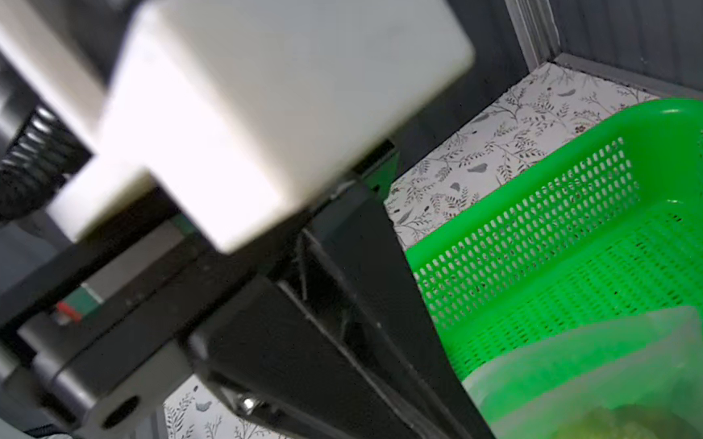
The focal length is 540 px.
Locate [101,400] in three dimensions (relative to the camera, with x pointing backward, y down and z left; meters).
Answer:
(-0.110, 0.031, 0.043)

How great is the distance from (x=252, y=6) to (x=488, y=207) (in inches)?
18.42

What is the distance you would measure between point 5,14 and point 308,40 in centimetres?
3.7

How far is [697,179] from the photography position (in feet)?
1.49

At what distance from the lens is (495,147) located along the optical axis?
29.20 inches

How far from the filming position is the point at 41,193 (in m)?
0.13

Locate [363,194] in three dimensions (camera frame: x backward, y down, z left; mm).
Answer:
(-130, -5, -4)

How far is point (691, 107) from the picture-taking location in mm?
436

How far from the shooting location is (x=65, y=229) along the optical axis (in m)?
0.12

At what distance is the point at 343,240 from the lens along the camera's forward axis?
0.13 meters

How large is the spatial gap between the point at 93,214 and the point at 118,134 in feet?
0.14

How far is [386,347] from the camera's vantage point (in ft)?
0.42

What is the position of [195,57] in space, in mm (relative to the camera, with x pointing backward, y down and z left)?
(-53, -13, 12)

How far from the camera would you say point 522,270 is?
1.711ft

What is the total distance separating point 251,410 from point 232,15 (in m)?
0.12

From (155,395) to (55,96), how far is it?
6.9cm

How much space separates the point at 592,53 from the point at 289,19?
85.2 cm

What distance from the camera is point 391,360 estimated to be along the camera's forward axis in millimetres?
135
